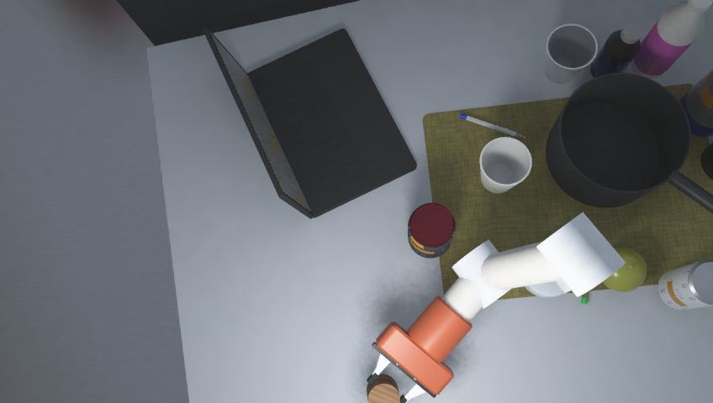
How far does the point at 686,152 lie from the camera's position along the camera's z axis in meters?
0.947

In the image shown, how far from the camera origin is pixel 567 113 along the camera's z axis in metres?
1.092

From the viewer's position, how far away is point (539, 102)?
110.6cm

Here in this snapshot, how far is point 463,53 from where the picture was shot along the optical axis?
1142 mm

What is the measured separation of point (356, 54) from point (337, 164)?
217 millimetres

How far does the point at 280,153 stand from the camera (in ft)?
3.486

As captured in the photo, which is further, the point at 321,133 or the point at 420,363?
the point at 321,133

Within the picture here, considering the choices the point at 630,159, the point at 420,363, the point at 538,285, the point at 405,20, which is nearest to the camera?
the point at 420,363

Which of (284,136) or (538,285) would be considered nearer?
(538,285)

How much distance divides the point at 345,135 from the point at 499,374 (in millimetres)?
487

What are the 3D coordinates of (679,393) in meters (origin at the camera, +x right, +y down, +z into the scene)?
(0.513, 0.305, 0.974)

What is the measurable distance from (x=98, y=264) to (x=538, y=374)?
136.1 centimetres

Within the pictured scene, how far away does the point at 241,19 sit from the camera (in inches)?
49.69

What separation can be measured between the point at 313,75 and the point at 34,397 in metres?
1.316

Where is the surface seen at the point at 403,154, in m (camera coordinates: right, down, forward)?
(0.083, -0.083, 1.093)

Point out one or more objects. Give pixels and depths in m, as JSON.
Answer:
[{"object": "jar", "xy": [430, 230], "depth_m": 0.954}, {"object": "cup", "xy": [568, 52], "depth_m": 1.109}, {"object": "pencil", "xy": [490, 125], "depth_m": 1.095}]

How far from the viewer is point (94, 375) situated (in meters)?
1.761

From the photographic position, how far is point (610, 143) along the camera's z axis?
3.521 ft
